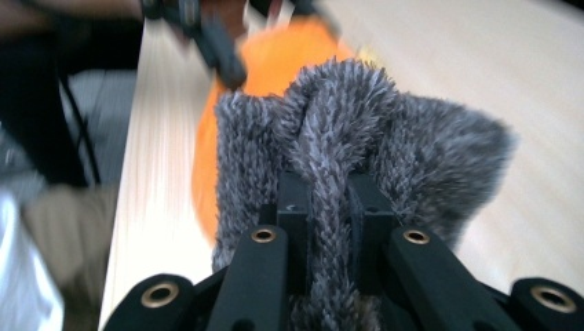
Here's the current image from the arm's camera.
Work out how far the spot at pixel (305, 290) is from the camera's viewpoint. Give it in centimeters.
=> About 7.5 centimeters.
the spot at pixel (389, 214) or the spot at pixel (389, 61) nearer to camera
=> The spot at pixel (389, 214).
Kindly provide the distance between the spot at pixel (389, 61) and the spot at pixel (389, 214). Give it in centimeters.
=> About 32.6 centimeters.
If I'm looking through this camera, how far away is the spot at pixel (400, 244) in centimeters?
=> About 6.5 centimeters.
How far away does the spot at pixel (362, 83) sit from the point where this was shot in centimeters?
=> About 8.2 centimeters.
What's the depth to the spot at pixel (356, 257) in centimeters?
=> About 7.6 centimeters.
